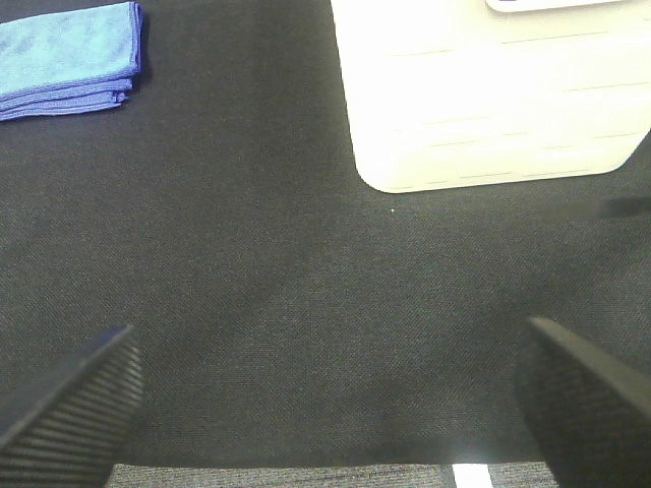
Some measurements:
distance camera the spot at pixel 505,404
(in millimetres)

Roughly 315 mm.

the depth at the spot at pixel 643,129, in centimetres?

Roughly 35 cm.

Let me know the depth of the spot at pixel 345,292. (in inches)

Roughly 14 in.

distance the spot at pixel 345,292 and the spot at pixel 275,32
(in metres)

Roughly 0.32 m.

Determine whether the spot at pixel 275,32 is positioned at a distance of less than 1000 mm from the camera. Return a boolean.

True

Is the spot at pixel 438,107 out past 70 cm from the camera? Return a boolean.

False

